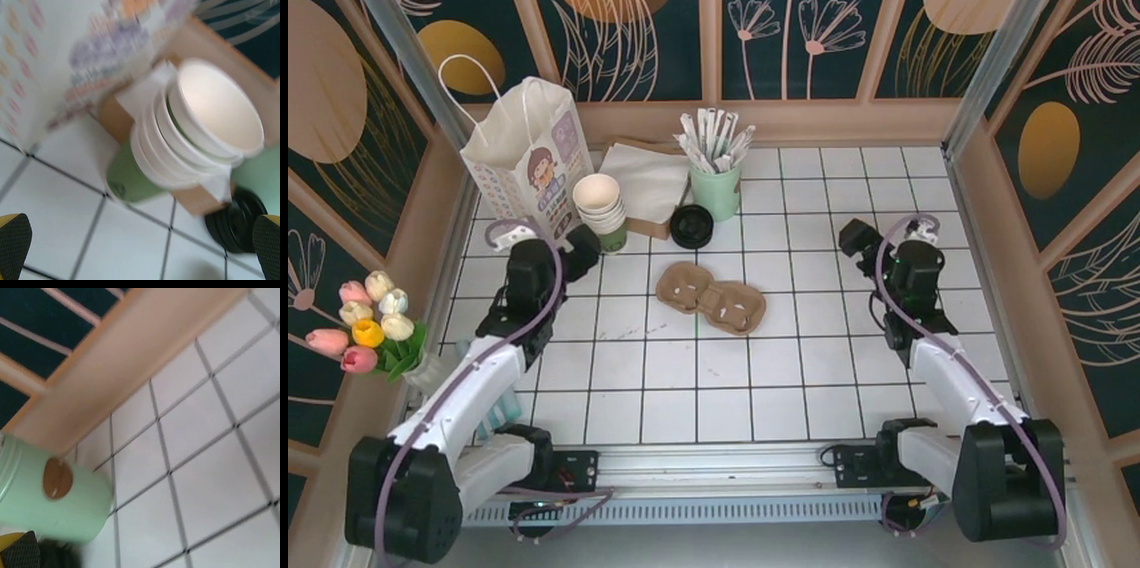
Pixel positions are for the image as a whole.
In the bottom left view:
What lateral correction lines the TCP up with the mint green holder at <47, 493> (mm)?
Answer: left by 160 mm
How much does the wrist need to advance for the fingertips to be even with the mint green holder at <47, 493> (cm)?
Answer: 22.8 cm
